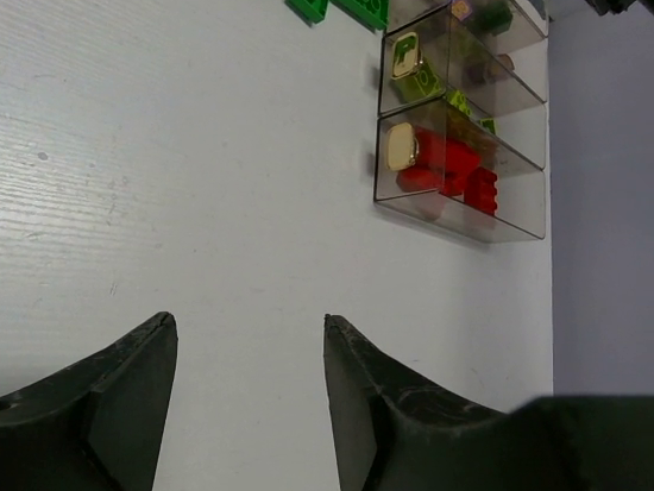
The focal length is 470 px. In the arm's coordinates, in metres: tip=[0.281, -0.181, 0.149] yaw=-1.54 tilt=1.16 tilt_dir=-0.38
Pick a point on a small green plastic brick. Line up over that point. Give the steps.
Small green plastic brick: at (373, 12)
Going straight down, the gripper lands at: (88, 323)
Error right in the image: about 0.227 m
Error up in the image: about 0.271 m
Image right, in the arm's axes = (cos(yaw), sin(yaw)) = (cos(-1.54), sin(-1.54)) = (0.031, -1.000)
Image up, in the arm's axes = (-sin(yaw), cos(yaw)) = (1.000, 0.031)
Move = error right * image right + error up * image up = 0.227 * (0.031, -1.000) + 0.271 * (1.000, 0.031) = (0.278, -0.219) m
Goal = tip + move = (0.281, -0.181) + (0.278, -0.219) = (0.559, -0.400) m
Length of the move = sqrt(0.278^2 + (-0.219)^2) = 0.354 m
Lined up before the move (within 0.02 m)? 0.354 >= 0.02, so no
